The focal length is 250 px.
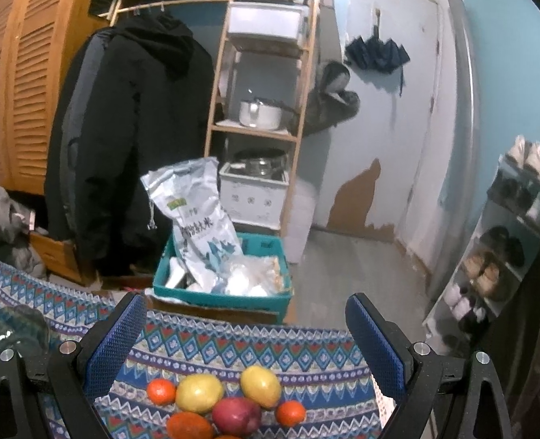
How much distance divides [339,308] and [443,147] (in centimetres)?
123.0

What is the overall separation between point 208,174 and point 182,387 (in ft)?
1.771

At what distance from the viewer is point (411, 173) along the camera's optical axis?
155.4 centimetres

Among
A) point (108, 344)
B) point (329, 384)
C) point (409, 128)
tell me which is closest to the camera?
point (108, 344)

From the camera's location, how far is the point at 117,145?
0.540 meters

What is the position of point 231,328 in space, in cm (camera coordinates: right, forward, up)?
(-7.1, 44.5, -21.0)

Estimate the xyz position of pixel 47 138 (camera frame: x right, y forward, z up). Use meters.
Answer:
(-0.745, 0.565, 0.286)

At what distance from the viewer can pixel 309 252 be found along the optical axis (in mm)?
1471

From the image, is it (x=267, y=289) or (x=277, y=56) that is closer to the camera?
(x=267, y=289)

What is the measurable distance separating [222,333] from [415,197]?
5.455 feet

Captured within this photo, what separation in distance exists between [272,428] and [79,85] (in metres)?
0.926

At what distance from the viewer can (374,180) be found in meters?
1.591

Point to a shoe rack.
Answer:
(501, 248)

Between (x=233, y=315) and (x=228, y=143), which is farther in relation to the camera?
(x=228, y=143)

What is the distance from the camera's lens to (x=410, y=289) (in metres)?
1.277

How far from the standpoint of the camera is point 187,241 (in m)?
0.625

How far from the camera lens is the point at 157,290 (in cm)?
54.3

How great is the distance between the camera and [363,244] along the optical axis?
1.675 meters

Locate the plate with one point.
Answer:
(2, 345)
